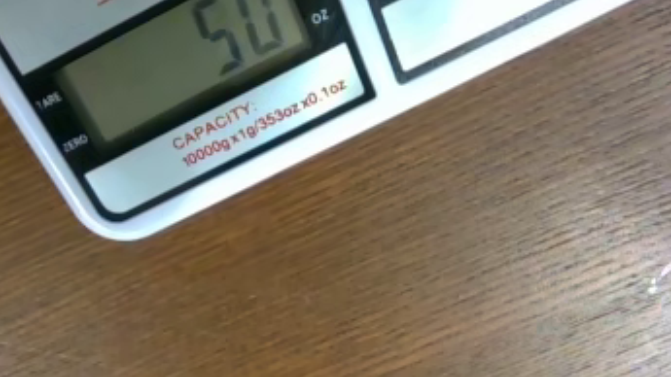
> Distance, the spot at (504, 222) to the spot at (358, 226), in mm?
39 millimeters
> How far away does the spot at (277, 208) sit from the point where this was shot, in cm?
16.5 centimeters
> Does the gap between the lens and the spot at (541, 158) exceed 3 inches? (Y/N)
Y
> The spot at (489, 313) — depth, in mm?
183 millimeters
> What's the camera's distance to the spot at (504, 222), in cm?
17.7 centimeters
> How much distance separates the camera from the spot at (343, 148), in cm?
16.4 centimeters
